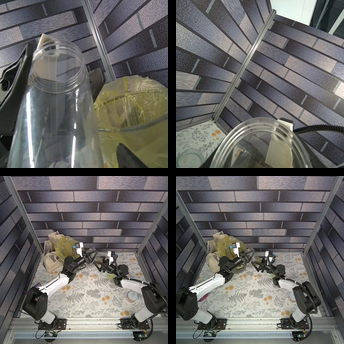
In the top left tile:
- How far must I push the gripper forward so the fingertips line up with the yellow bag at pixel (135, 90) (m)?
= 0.290
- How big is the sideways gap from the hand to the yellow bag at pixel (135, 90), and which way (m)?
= 0.240 to the right
